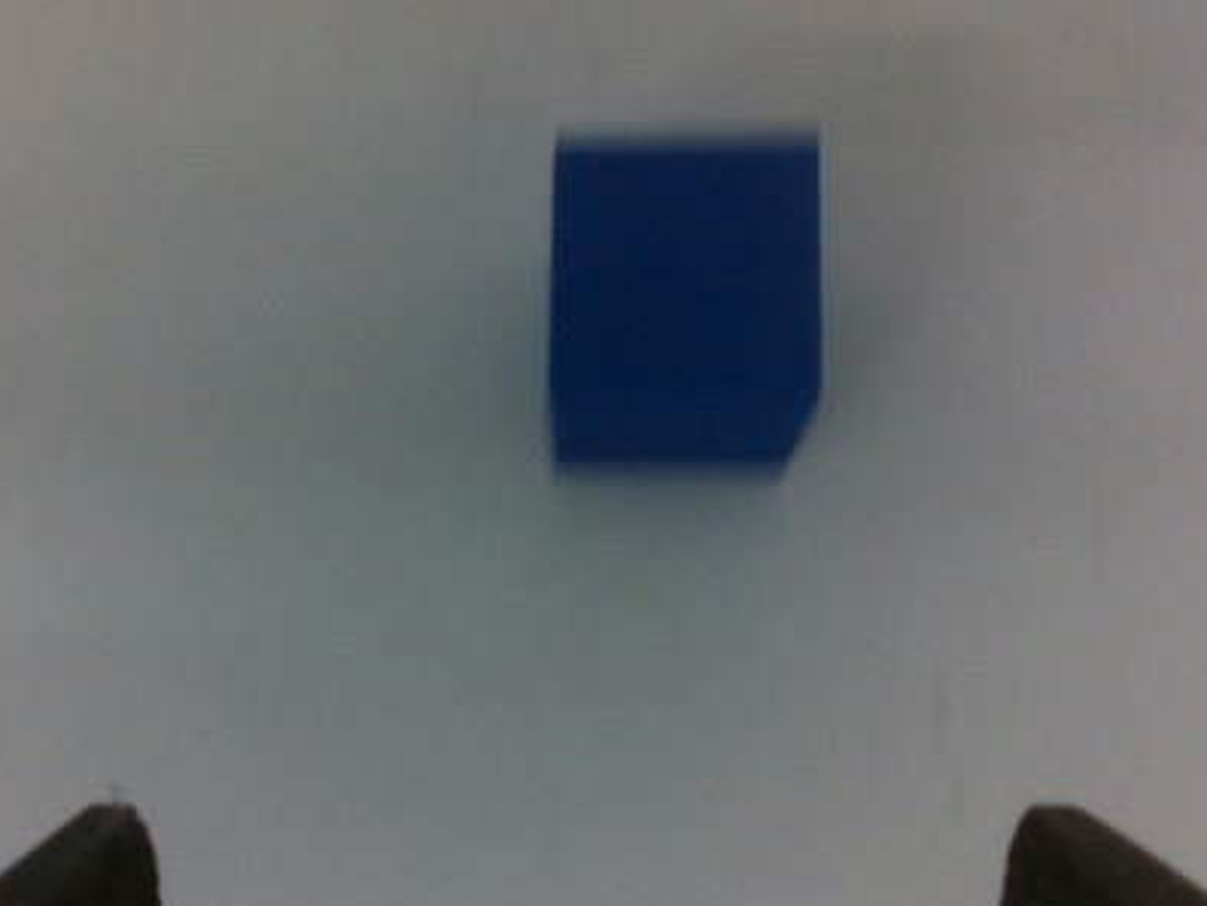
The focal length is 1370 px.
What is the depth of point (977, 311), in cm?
30.1
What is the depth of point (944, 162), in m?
0.309
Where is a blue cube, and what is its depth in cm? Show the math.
Location: (685, 293)
Endpoints: (551, 302), (822, 302)
Size in the image = 822 - 551 = 271 px
Actual size ~ 4.9 cm
Distance from the camera = focal length * actual size / size in the image = 1370 * 4.9 / 271 = 24.8 cm
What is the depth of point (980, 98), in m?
0.312
